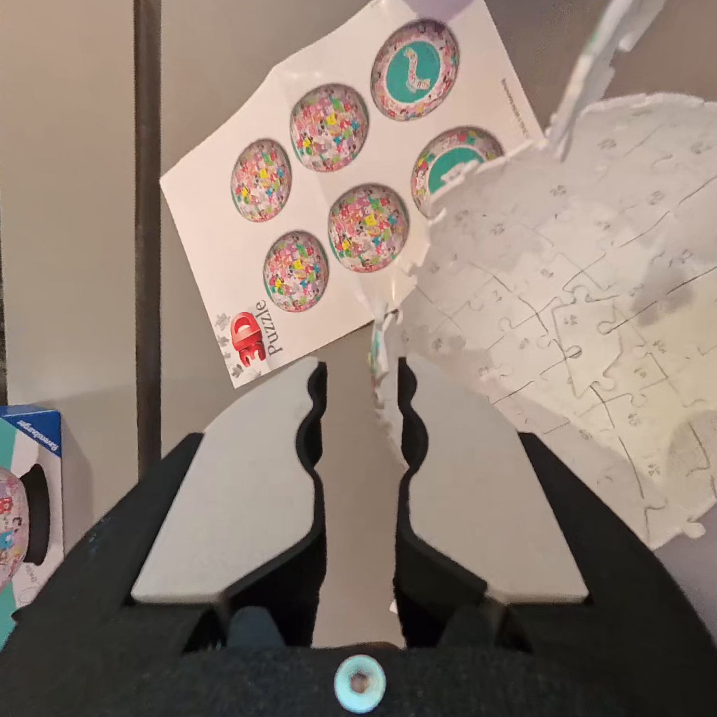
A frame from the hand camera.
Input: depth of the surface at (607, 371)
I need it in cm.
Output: ~17.3 cm
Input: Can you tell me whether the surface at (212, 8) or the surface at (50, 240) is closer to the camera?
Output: the surface at (212, 8)
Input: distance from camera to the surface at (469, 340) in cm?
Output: ~18.0 cm
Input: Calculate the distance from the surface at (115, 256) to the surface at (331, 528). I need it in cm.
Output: ~24.3 cm
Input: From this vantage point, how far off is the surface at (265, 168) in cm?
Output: ~25.6 cm
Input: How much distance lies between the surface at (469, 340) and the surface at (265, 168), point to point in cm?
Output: ~16.3 cm
